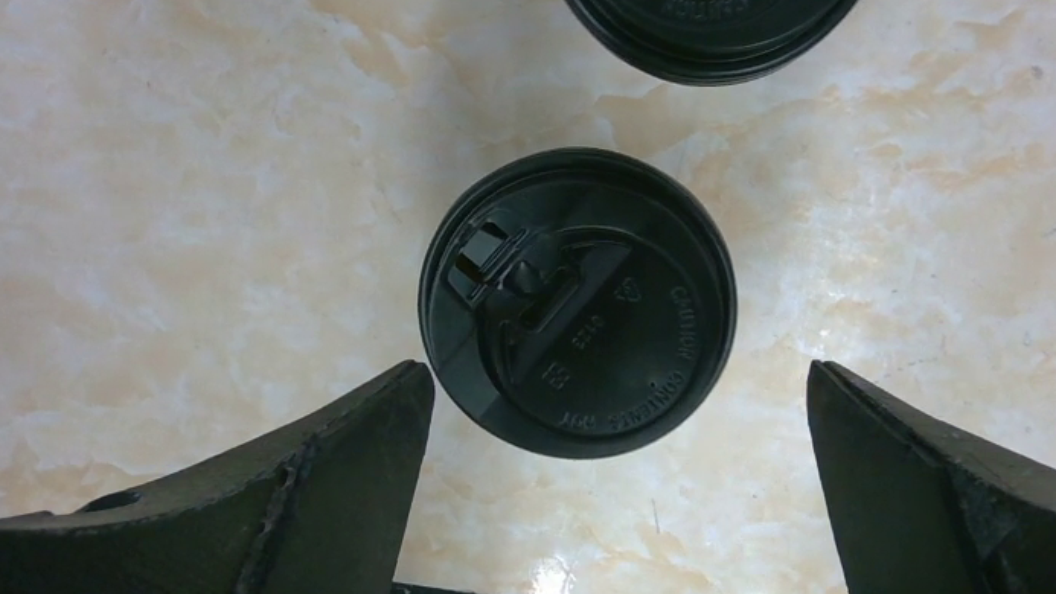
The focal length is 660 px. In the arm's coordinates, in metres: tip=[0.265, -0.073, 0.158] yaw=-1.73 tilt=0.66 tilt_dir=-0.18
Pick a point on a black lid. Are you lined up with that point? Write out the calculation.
Black lid: at (576, 290)
Going straight down, the gripper lands at: (614, 342)
Error right in the image ≈ -0.010 m
Error up in the image ≈ 0.015 m
Image right, in the arm's axes = (cos(yaw), sin(yaw)) = (cos(-1.73), sin(-1.73)) = (-0.159, -0.987)
Image up, in the arm's axes = (-sin(yaw), cos(yaw)) = (0.987, -0.159)
Move = error right × image right + error up × image up = -0.010 × (-0.159, -0.987) + 0.015 × (0.987, -0.159) = (0.016, 0.007) m
Goal = tip + move = (0.265, -0.073) + (0.016, 0.007) = (0.281, -0.066) m
Length of the move = √(0.016² + 0.007²) = 0.017 m
Lined up (within 0.02 m)? 0.017 < 0.02, so yes
